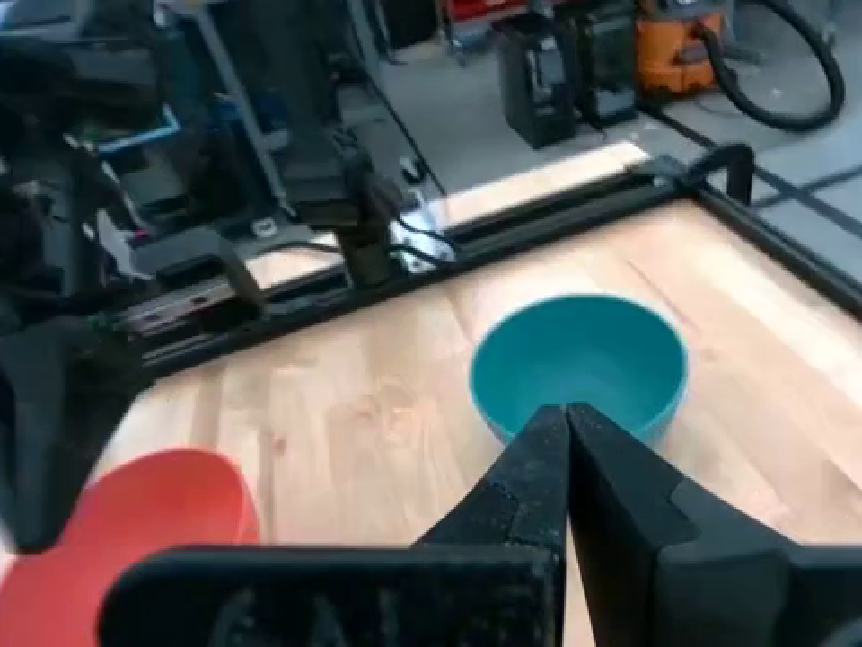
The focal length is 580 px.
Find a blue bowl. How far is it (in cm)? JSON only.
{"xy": [582, 349], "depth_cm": 45.5}
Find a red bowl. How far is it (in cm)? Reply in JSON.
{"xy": [171, 502], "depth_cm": 40.2}
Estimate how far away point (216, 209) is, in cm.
261.6
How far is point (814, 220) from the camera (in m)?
2.04
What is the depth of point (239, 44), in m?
2.38
